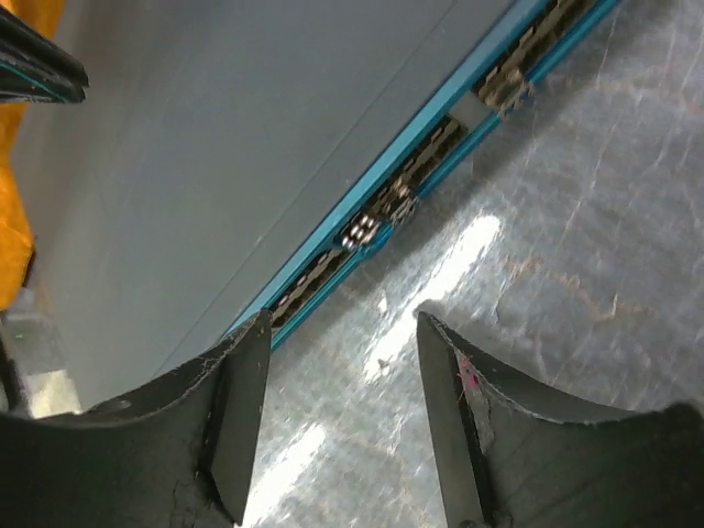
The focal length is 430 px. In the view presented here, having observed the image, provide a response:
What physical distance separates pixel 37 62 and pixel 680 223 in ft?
0.951

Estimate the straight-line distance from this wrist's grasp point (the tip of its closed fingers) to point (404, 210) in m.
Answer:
0.049

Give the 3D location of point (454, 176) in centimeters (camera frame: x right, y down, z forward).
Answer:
(4.2, -3.6, 17.4)

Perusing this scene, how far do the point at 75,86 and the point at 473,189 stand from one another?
0.718 feet

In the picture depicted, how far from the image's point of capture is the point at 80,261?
27.6 centimetres

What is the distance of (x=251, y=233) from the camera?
18.1 cm

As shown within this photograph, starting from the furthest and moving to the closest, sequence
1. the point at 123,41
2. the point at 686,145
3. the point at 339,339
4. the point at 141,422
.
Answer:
the point at 123,41
the point at 339,339
the point at 686,145
the point at 141,422

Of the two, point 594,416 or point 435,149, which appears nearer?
point 594,416

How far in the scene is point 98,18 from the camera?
0.946ft

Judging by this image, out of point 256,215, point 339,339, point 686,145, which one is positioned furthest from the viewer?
point 339,339

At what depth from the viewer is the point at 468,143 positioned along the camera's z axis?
16.4 cm

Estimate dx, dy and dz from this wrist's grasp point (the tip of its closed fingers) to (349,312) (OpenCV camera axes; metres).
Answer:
(0.002, 0.002, 0.053)

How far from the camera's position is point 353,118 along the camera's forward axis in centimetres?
15.2

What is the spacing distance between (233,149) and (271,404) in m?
0.132

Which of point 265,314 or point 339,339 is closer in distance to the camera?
point 265,314

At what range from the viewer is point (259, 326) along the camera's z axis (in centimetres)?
13.2

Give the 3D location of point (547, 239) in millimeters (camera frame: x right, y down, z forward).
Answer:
(70, -9, 153)

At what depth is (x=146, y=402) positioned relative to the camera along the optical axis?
77mm

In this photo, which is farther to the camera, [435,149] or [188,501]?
[435,149]

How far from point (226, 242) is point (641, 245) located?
0.518 feet

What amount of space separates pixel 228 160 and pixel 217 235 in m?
0.034

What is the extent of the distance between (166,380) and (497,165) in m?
0.135

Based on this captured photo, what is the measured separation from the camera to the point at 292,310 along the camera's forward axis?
199mm

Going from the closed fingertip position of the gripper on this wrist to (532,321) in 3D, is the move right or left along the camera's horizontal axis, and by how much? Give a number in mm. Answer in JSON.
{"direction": "right", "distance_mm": 68}

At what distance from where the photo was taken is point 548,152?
153mm

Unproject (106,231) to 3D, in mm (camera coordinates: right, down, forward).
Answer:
(-147, -20, 258)

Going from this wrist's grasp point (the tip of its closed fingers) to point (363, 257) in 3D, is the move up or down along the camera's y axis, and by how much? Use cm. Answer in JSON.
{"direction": "up", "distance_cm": 2.4}
